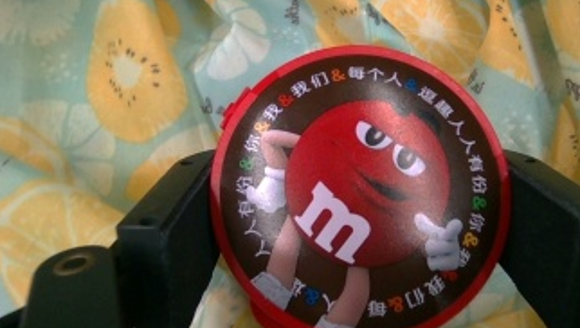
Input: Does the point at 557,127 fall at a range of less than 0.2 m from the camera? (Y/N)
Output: Y
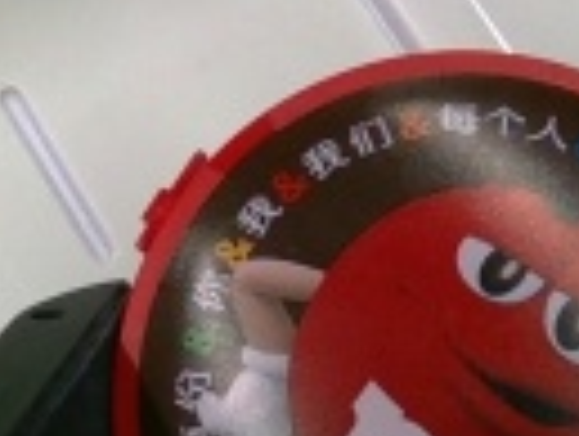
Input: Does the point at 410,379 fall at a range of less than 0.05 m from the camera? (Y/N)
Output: N
